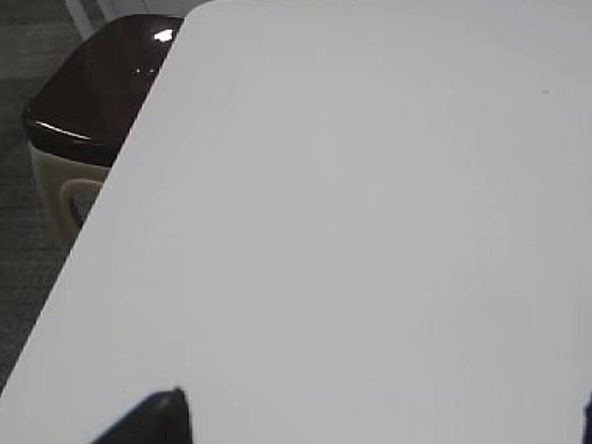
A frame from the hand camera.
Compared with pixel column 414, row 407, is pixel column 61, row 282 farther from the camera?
Yes.
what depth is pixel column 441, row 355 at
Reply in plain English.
39.5cm or so.
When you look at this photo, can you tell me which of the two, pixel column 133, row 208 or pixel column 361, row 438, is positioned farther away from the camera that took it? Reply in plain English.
Pixel column 133, row 208 is further.
